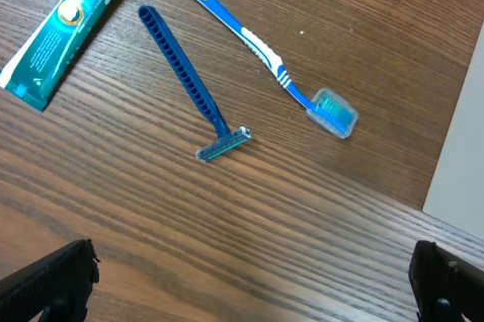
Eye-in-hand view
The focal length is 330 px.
Operator: If a robot misplaced the blue-white toothbrush at (x=329, y=109) onto the toothpaste tube at (x=29, y=74)'s location, which direction in the image fixes it, right or left?
Robot: right
Operator: From the camera's view, which of left or right makes the statement 'the blue-white toothbrush at (x=329, y=109) lies to the ___ of the blue razor at (x=230, y=140)' true?
Robot: right
Operator: Is 'go right' good advice for getting the gripper to the toothpaste tube at (x=29, y=74), judging by the camera view?
Robot: no
Operator: Would the blue razor at (x=230, y=140) have a smaller row number than the toothpaste tube at (x=29, y=74) in an image array where row 0 is the top?
Robot: no
Operator: A caption banner slides in from one edge of the photo. From which edge, top or bottom, must it come to cover the blue razor at (x=230, y=140) before the toothpaste tube at (x=29, y=74)?
Robot: bottom
